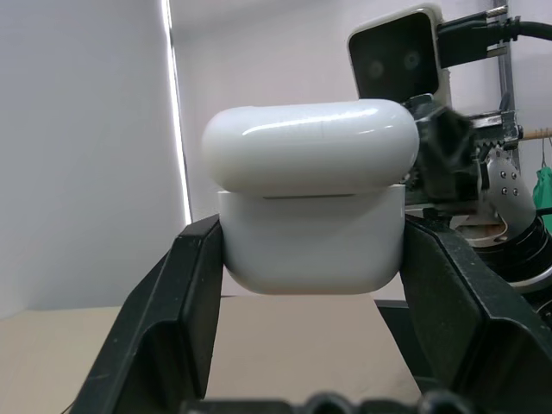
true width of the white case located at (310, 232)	5cm.
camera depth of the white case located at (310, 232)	9cm.
